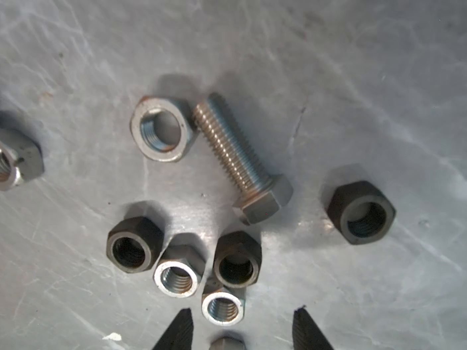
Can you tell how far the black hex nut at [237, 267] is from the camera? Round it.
Looks like 12 cm.
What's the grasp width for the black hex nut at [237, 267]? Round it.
Somewhere near 2 cm.
